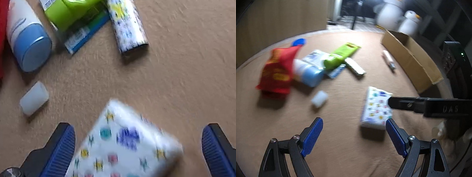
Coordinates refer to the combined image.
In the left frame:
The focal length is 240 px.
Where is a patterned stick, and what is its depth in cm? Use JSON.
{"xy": [126, 19], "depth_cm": 19.1}
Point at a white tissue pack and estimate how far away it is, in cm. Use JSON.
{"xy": [120, 168], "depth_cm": 13.6}
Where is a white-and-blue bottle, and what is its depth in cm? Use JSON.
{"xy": [25, 36], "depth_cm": 21.8}
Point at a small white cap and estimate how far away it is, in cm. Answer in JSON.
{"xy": [34, 97], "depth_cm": 21.0}
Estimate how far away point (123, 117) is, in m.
0.148
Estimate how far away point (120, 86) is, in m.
0.187
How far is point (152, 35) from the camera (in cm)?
18.9
